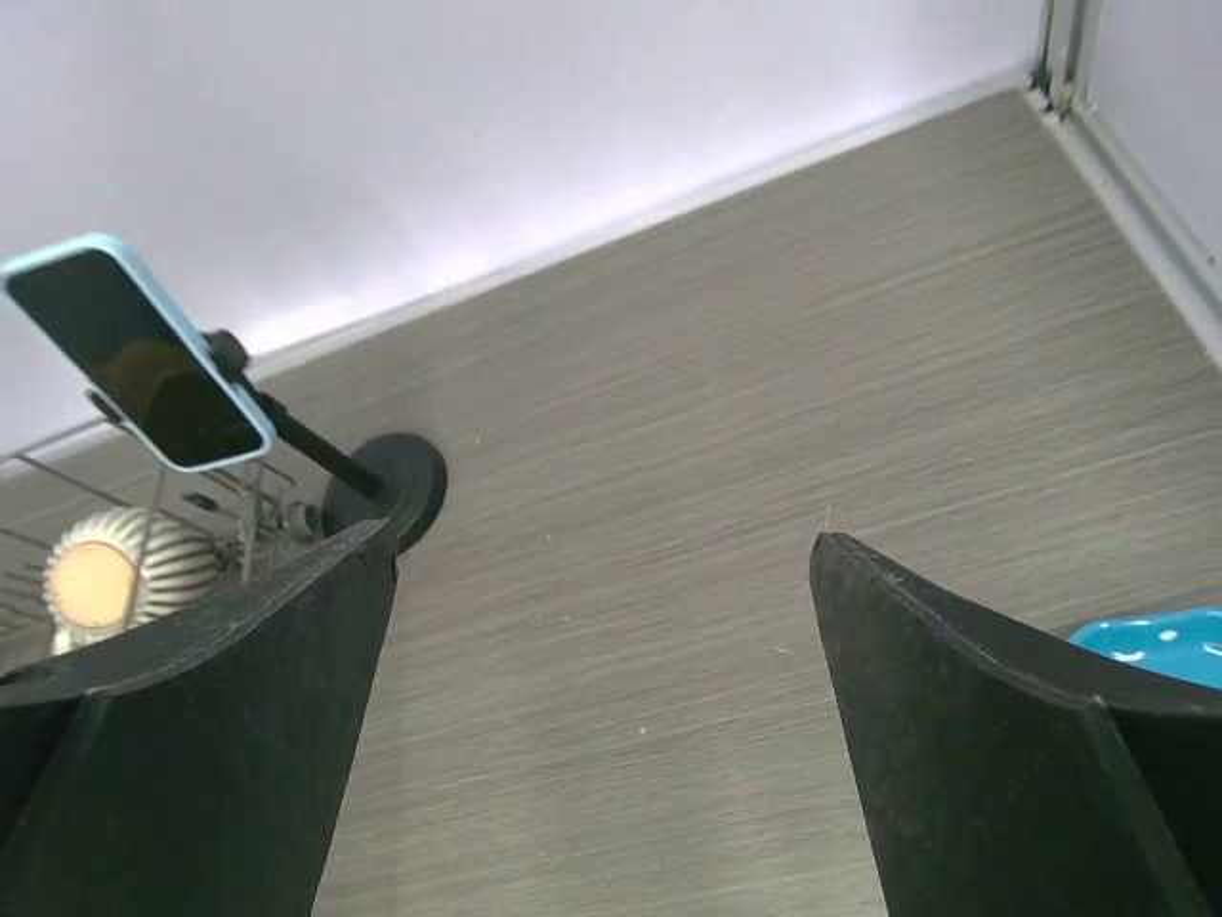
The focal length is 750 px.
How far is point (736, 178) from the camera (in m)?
0.647
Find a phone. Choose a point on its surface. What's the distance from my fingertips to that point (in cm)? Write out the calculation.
Where the fingertips would meet: at (599, 548), depth ≈ 14.9 cm
Phone: at (86, 291), depth ≈ 38.0 cm
Ahead = object depth − fingertip depth = 38.0 − 14.9 = 23.1 cm
Right of the fingertips ≈ -26.8 cm
Down from the fingertips ≈ -10.3 cm
Total distance = √(ahead² + right² + down²) = √(23.1² + (-26.8)² + (-10.3)²) = 36.9 cm
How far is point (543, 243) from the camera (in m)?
0.703
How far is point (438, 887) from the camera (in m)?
0.445
